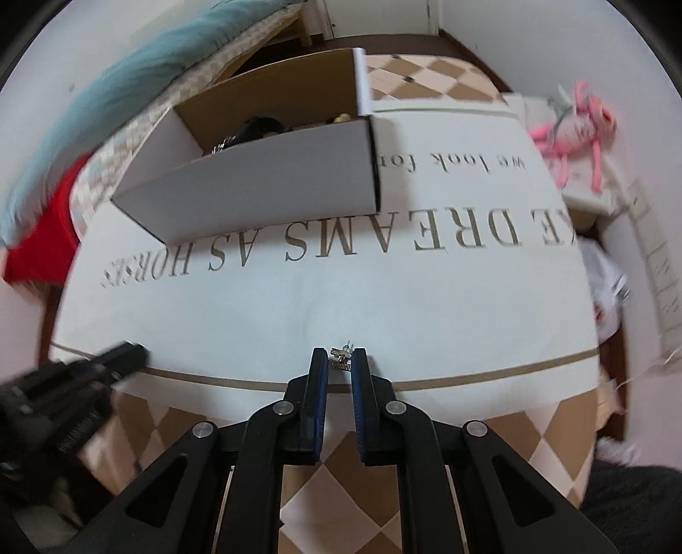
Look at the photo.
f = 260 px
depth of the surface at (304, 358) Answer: 0.136 metres.
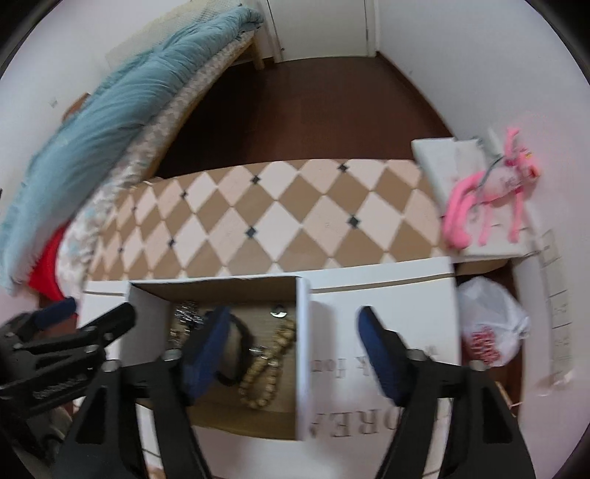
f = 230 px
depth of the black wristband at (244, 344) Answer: 0.205 metres.
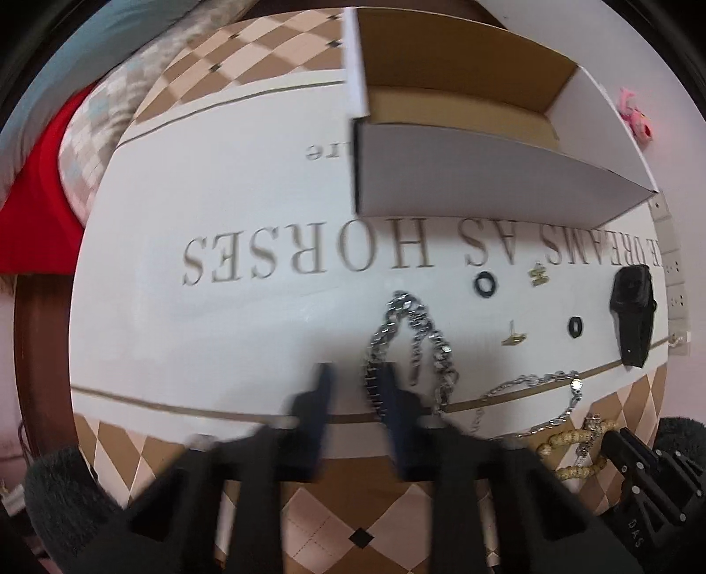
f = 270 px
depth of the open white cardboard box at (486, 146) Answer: 0.078 metres.
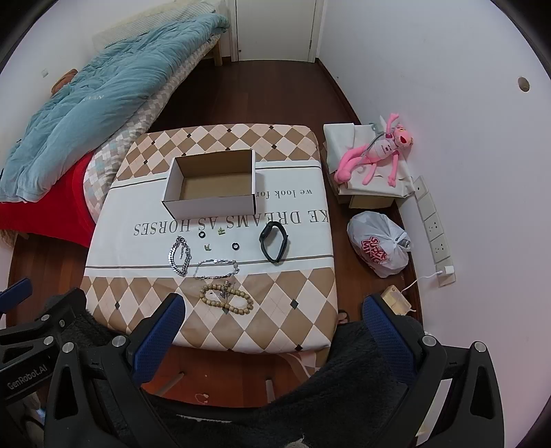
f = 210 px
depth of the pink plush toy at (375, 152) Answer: 0.814 metres.
